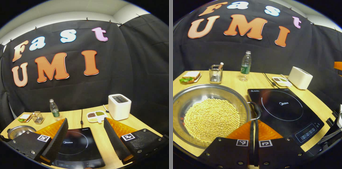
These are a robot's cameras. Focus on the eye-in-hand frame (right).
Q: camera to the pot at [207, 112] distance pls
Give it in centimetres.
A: ~18.6 cm.
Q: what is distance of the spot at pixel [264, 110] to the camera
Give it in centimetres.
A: ~25.1 cm.
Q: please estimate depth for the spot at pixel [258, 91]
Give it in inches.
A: ~13.6 in.
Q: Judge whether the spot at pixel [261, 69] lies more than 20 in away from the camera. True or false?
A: True.
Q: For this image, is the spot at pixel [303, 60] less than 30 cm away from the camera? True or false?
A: False.
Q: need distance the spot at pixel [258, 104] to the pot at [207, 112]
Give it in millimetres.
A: ~187 mm.
